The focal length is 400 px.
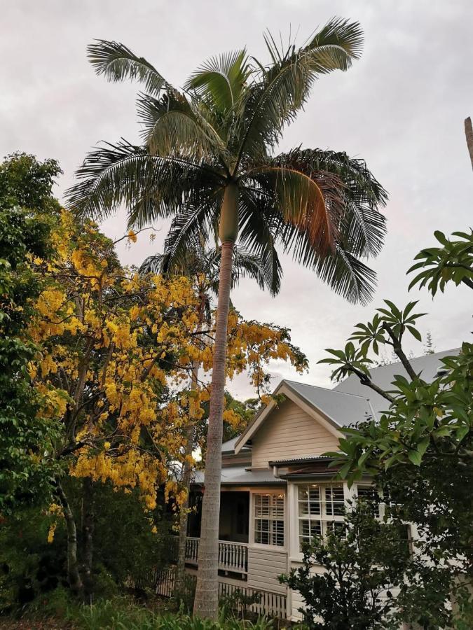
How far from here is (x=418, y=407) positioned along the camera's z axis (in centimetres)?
269

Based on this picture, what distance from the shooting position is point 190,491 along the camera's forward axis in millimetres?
18375

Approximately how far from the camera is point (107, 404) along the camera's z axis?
9.34m

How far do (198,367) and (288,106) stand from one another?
9.09 metres

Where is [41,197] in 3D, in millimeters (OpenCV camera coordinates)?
(-3435, -2082, 7066)

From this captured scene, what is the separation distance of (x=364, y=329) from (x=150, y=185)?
6760 millimetres

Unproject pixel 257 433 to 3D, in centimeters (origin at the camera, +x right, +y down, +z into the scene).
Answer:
(75, 424, 1429)

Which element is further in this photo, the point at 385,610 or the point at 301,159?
the point at 301,159

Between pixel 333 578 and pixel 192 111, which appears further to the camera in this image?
pixel 192 111

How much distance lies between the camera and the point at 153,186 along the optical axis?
9.20 meters

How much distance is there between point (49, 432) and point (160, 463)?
3.77 metres

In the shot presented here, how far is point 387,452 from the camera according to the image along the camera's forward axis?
8.95 feet

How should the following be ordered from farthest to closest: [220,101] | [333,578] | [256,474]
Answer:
1. [256,474]
2. [220,101]
3. [333,578]

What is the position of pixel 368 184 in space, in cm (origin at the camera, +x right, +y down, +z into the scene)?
(306, -302, 927)

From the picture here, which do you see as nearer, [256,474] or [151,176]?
[151,176]

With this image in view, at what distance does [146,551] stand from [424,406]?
12155 millimetres

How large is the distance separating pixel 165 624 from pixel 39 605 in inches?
173

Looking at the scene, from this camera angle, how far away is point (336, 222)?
26.0ft

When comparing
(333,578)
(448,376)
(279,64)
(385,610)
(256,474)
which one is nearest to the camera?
(448,376)

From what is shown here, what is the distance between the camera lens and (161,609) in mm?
9930

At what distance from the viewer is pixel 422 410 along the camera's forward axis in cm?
265

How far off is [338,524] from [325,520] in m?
0.38

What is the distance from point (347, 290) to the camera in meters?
10.2
